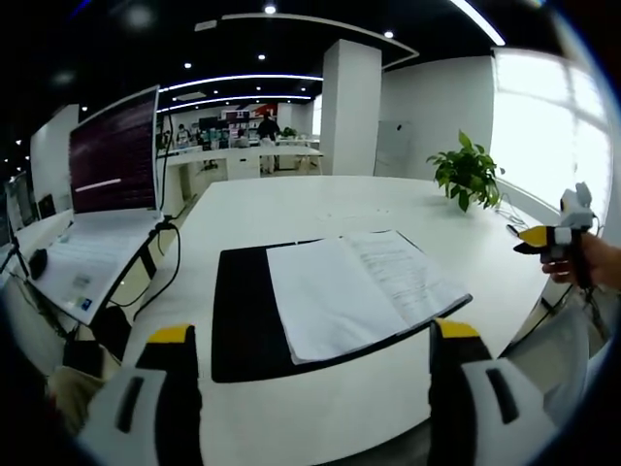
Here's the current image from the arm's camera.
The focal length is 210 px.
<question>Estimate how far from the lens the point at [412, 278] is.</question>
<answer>0.378m</answer>
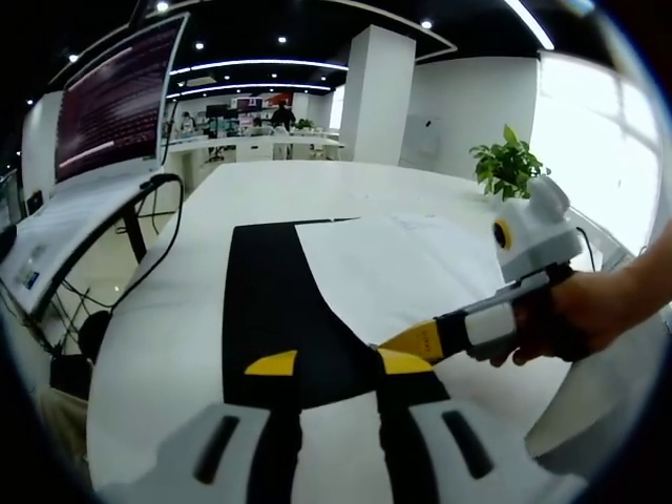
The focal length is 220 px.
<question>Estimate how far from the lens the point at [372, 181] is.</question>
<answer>0.762m</answer>
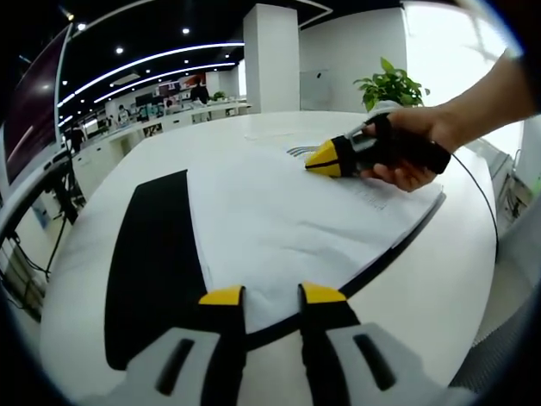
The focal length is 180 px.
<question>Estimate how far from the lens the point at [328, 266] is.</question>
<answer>0.131m</answer>
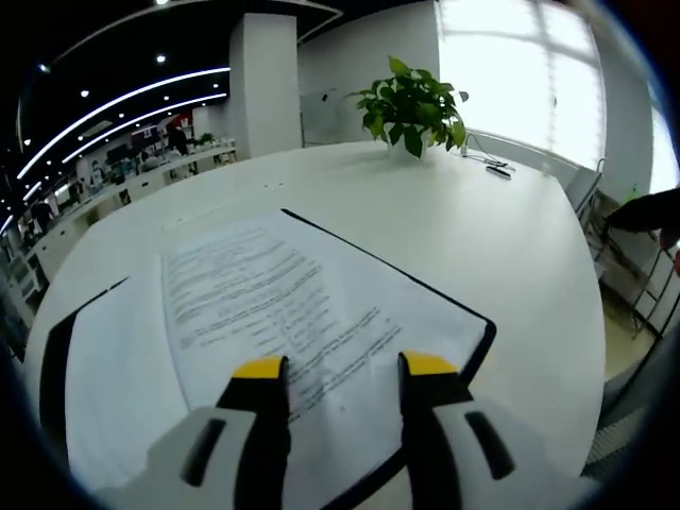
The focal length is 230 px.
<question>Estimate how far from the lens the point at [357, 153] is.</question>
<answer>0.801m</answer>
